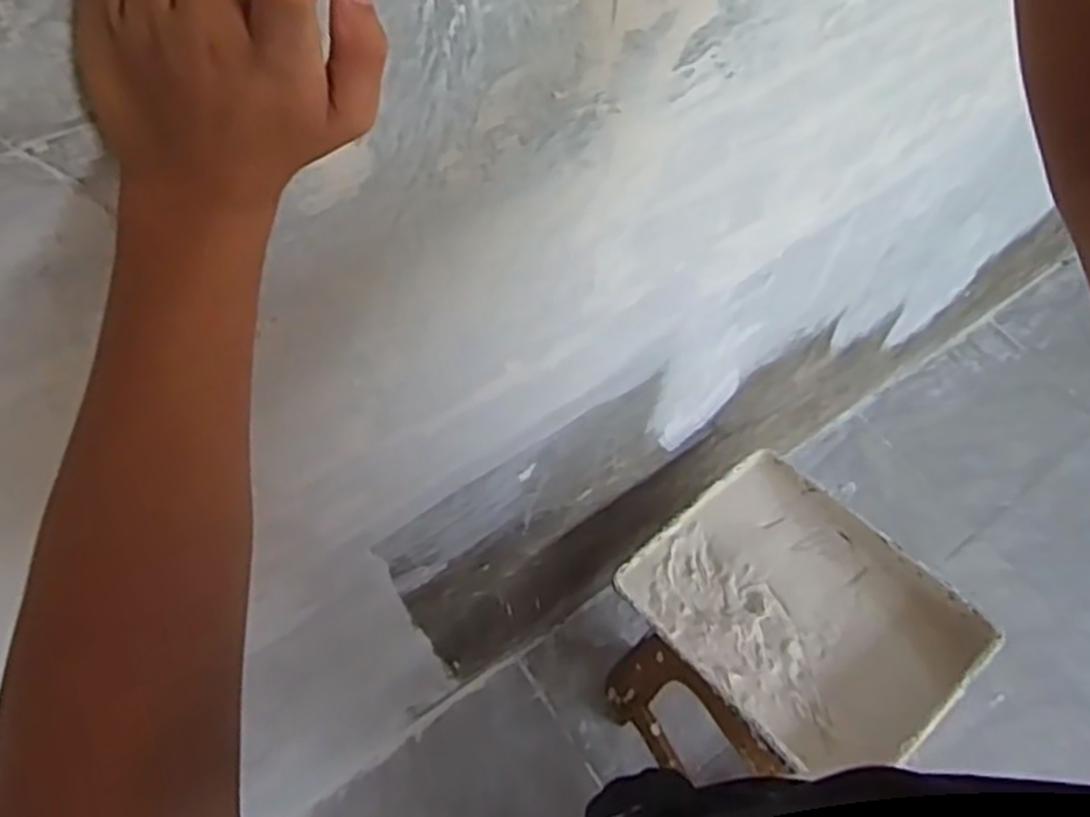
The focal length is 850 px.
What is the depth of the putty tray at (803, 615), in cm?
98.6
